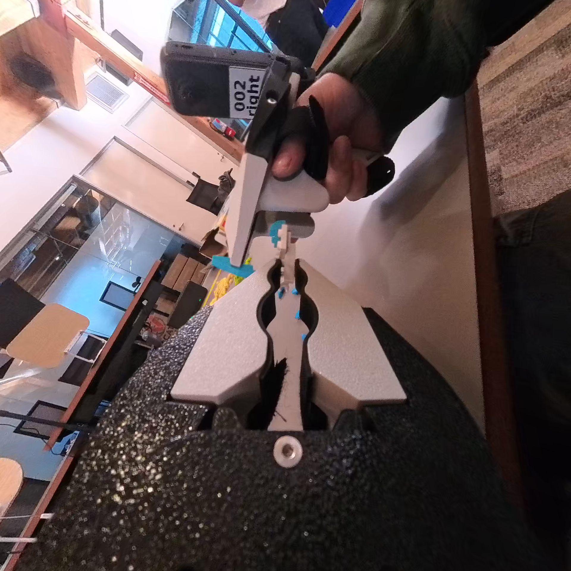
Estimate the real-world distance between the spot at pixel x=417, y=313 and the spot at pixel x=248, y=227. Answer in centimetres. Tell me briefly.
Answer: About 10.8 centimetres, straight-line.
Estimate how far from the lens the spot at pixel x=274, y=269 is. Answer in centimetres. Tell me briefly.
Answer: Maybe 12.1 centimetres.
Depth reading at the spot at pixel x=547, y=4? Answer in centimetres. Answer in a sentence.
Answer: That's 16.3 centimetres.
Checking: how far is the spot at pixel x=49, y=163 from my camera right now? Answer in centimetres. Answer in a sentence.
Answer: It's about 330.5 centimetres away.
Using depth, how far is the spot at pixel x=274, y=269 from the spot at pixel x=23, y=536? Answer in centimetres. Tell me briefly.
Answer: Straight line: 202.8 centimetres.
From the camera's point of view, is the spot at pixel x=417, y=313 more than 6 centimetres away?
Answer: Yes
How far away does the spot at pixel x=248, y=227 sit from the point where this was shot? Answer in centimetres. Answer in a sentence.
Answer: It's 13.7 centimetres away.
